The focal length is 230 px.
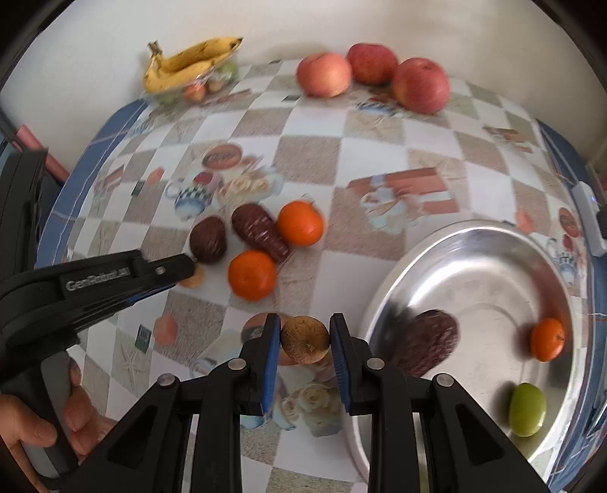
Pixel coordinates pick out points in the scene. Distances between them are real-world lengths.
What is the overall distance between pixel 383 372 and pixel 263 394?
0.04 meters

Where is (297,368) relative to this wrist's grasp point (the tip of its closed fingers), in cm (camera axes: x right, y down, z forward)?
(-0.5, 3.9, 2.1)

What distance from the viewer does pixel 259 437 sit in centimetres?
13.4

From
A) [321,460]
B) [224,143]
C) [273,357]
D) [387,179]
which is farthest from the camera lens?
[224,143]

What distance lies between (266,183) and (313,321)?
0.14m

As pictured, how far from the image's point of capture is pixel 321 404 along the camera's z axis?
0.14m

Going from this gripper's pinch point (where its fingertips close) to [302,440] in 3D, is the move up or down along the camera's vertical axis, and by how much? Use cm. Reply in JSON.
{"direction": "down", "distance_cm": 9.2}

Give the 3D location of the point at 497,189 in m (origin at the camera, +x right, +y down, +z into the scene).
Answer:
(0.194, -0.071, 0.163)

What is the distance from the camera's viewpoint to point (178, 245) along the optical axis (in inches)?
7.87

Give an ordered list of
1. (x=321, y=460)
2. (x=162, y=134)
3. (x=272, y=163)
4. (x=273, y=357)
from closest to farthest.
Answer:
(x=273, y=357) → (x=321, y=460) → (x=272, y=163) → (x=162, y=134)

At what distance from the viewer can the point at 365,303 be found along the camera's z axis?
0.16 m

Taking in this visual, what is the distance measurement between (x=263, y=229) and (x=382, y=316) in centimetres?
9.9

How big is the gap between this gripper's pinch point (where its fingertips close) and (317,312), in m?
0.03

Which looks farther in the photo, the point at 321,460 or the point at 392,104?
the point at 392,104

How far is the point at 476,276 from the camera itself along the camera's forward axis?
0.486 feet

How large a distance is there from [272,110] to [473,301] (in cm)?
29.0

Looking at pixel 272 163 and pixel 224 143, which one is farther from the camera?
pixel 224 143

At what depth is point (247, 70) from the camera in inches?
12.38

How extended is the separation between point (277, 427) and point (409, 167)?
0.786ft

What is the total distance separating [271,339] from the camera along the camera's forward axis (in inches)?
3.75

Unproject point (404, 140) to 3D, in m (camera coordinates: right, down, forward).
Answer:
(0.102, -0.120, 0.196)

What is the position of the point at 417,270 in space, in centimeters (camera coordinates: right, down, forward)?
(7.6, 0.7, 14.0)

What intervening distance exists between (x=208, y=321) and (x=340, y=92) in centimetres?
29.1

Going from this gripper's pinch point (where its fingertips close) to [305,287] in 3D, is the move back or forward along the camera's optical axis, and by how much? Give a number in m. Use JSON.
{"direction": "forward", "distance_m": 0.041}

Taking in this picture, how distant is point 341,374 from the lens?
0.08m

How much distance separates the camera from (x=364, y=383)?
71 millimetres
